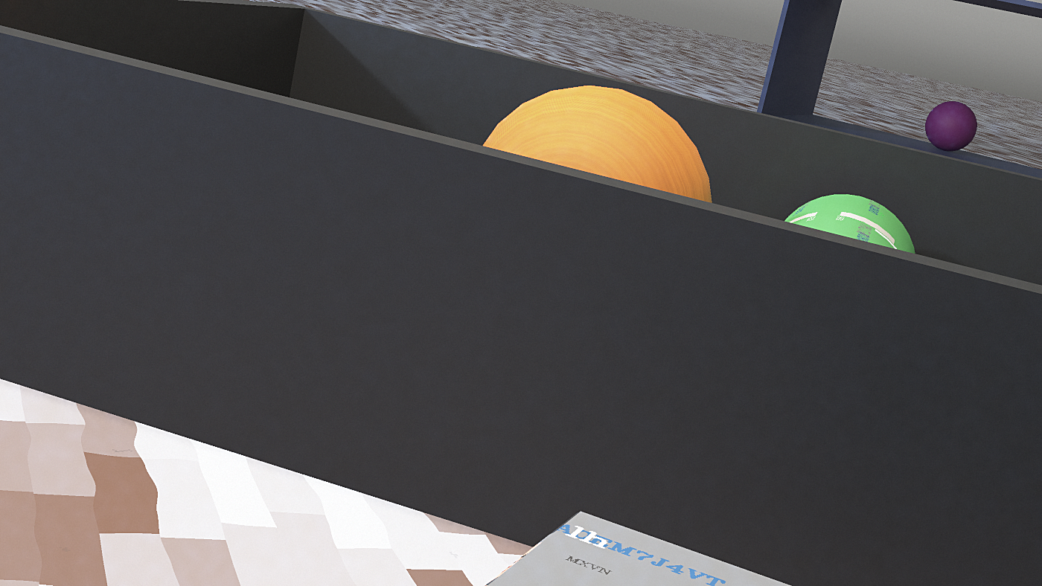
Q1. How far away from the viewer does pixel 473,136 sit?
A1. Estimated at 580mm.

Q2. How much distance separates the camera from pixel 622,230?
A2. Depth: 273mm.

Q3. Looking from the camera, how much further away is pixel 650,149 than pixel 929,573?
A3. By about 152mm.

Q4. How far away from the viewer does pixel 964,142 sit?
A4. Depth: 1607mm.

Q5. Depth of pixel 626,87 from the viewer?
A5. I'd say 560mm.

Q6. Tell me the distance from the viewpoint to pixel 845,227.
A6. Approximately 427mm.

